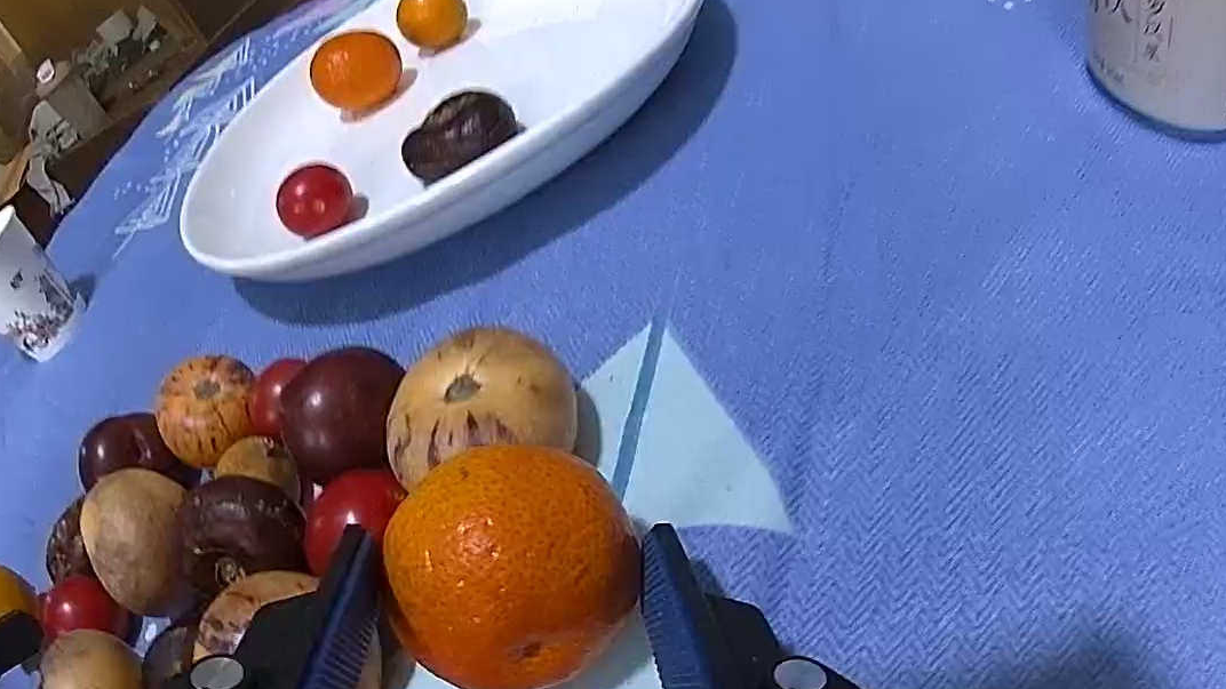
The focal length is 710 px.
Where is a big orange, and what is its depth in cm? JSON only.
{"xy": [510, 552], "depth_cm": 10.4}
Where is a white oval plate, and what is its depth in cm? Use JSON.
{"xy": [580, 15], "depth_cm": 30.8}
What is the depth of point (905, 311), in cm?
15.3
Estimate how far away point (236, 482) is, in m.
0.17
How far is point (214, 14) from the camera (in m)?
1.10
